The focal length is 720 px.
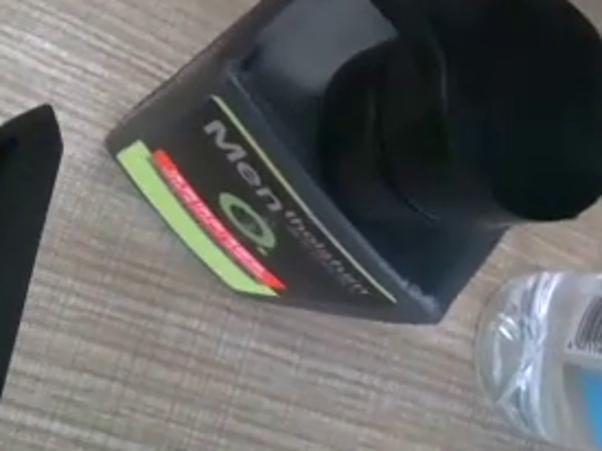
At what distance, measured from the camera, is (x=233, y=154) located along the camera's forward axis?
13.3cm

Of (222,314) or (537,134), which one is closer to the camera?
(537,134)

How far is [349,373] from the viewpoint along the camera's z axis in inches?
9.31

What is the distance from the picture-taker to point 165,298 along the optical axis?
209mm

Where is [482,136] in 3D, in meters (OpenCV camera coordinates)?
(0.023, -0.012, 0.092)

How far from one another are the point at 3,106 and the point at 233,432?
115mm

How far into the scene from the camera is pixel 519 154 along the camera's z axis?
0.093 meters

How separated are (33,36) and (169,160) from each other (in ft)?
0.212

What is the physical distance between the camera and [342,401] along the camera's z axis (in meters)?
0.236

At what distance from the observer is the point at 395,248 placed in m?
0.128

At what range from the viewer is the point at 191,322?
213mm

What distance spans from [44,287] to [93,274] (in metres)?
0.013

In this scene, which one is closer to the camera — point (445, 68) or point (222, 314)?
point (445, 68)

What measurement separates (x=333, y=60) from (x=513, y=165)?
40 millimetres

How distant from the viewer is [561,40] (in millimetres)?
95

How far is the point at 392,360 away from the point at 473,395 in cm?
3.7

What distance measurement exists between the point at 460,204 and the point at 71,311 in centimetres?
13.2

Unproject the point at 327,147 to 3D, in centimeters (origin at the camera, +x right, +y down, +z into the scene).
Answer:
(0.4, -1.3, 11.9)

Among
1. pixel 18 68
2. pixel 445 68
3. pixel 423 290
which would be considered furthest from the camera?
pixel 18 68

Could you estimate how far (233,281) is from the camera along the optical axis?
0.671 feet

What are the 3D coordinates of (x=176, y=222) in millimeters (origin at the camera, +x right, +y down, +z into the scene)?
(-34, -1, 197)

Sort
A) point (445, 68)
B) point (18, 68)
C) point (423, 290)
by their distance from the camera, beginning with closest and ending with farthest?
point (445, 68) < point (423, 290) < point (18, 68)
